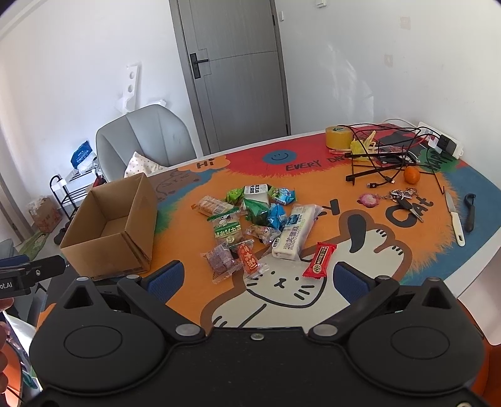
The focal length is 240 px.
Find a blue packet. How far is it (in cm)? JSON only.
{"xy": [277, 216], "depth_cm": 37.0}
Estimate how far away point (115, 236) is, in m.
0.295
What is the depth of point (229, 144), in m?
2.084
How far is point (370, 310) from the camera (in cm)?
6.3
